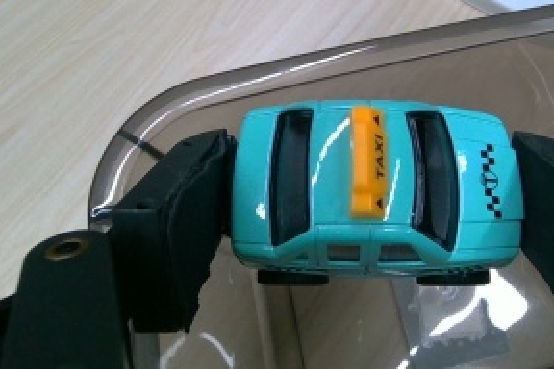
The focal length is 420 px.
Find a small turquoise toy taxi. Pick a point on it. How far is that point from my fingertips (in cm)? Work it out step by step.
Where the fingertips would meet: pixel (372, 162), depth ~ 11.2 cm
Small turquoise toy taxi: pixel (376, 183), depth ~ 8.1 cm
Ahead = object depth - fingertip depth = 8.1 - 11.2 = -3.1 cm
Right of the fingertips ~ -0.2 cm
Down from the fingertips ~ 0.2 cm
Straight-line distance = sqrt(ahead**2 + right**2 + down**2) = sqrt((-3.1)**2 + (-0.2)**2 + 0.2**2) = 3.1 cm
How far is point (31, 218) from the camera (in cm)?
24.2
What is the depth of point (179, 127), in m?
0.13
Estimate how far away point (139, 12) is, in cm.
28.9
